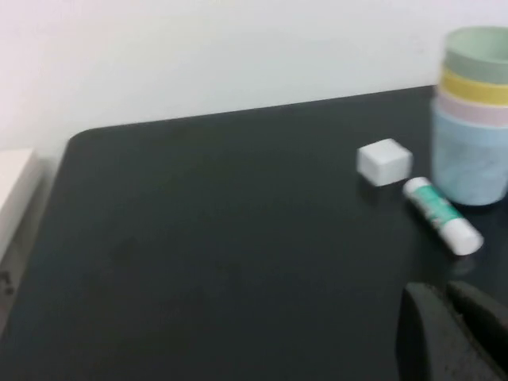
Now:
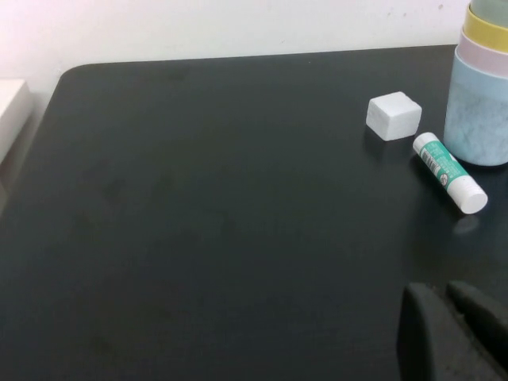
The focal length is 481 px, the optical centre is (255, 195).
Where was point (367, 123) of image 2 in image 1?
[358, 171]
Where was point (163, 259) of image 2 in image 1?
[173, 320]
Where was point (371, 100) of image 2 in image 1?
[361, 149]
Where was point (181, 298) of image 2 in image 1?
[193, 359]
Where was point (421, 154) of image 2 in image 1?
[412, 199]
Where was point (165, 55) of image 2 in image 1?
[165, 115]
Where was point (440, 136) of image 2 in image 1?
[432, 180]
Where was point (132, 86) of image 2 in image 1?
[136, 148]
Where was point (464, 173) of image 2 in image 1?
[454, 216]
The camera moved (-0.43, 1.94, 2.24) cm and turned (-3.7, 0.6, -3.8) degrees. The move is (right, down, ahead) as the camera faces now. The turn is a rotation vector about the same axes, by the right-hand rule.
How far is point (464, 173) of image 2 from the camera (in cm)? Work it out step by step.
Match in image 1: (454, 216)
Lens distortion: small
With the camera's turn undone = (454, 216) rotated by (3.7, -0.6, 3.8) degrees = (447, 198)
Shift in y = 198 - 173 = 25 px
Pixels from centre = 198 - 195 = 3 px
Depth = (focal length * move down - pixels from centre * move ahead) / shift = (481 * 1.94 - 3 * 2.24) / 25 = (933.14 - 6.72) / 25 = 926.42 / 25 = 37.1 cm
